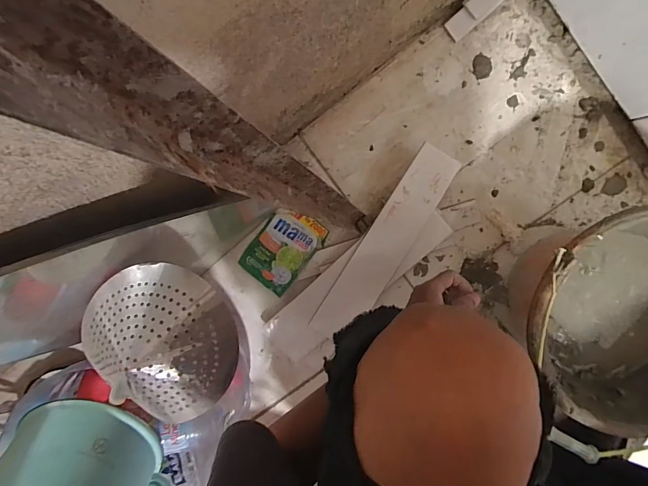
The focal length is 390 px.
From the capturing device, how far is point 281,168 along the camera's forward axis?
0.256m

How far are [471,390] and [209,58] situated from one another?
0.313 meters

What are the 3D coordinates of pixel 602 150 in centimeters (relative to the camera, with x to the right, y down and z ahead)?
(44.4, -14.8, 61.3)

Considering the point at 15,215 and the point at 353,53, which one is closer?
the point at 15,215

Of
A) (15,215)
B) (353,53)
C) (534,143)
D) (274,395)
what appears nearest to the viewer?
(15,215)

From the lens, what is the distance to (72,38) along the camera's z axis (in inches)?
3.93

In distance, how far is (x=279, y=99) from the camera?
501 millimetres

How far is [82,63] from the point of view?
10.7 cm

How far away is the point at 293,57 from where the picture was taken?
422 mm

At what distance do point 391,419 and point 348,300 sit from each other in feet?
1.281

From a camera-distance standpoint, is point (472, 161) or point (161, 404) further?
point (472, 161)

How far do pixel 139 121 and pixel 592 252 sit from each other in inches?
23.68

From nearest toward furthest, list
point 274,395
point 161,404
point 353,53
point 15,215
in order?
1. point 15,215
2. point 161,404
3. point 353,53
4. point 274,395

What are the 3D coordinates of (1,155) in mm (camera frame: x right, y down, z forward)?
(-212, -58, 263)

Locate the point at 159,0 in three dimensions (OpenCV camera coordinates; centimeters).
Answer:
(-9.8, -14.5, 23.7)

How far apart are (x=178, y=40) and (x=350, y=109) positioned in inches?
15.22

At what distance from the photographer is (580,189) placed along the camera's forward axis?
0.624 m

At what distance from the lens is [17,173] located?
29.2 centimetres

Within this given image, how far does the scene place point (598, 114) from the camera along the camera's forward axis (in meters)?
0.605

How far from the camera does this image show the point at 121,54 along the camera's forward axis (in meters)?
0.112

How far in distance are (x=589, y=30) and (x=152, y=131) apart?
0.639 meters

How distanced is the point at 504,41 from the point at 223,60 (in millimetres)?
475

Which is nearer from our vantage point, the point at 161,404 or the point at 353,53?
the point at 161,404
